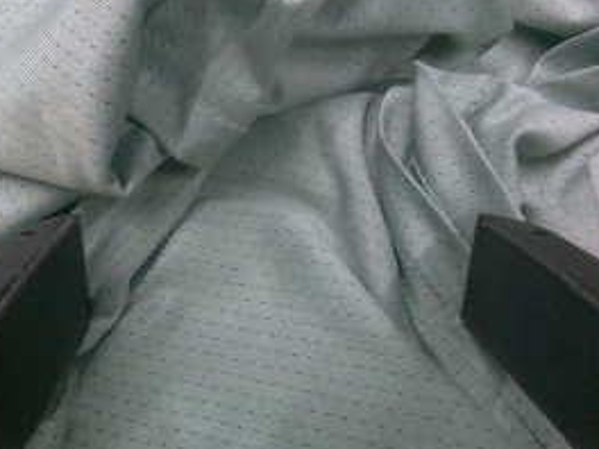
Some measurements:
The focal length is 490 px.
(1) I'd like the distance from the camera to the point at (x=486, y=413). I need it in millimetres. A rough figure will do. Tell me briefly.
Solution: Roughly 91 mm.
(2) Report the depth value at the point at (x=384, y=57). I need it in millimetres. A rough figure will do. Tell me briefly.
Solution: Estimated at 133 mm.
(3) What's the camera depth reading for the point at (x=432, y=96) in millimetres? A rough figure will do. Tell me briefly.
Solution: Its depth is about 124 mm.
